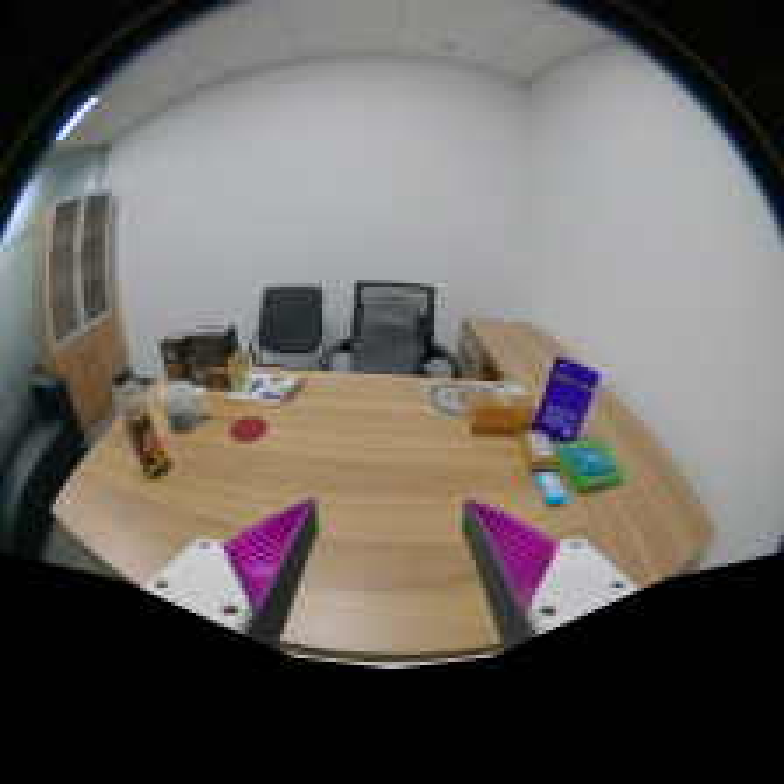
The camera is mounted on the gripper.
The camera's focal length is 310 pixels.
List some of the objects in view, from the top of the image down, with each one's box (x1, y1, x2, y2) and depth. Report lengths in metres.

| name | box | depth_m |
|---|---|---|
| black office chair | [322, 280, 462, 378] | 1.424 |
| black office chair | [248, 287, 326, 368] | 1.659 |
| dark brown box | [189, 326, 238, 357] | 0.694 |
| dark brown box | [161, 329, 189, 382] | 0.703 |
| dark brown box | [189, 350, 245, 392] | 0.733 |
| purple box | [532, 357, 598, 441] | 0.648 |
| magazine | [231, 374, 301, 402] | 0.793 |
| white mug | [161, 382, 206, 434] | 0.563 |
| orange-brown box | [466, 392, 536, 438] | 0.661 |
| red round coaster | [231, 416, 266, 441] | 0.634 |
| small tan packet | [518, 430, 560, 472] | 0.584 |
| green packet | [553, 441, 623, 494] | 0.585 |
| blue and white box | [536, 472, 567, 508] | 0.520 |

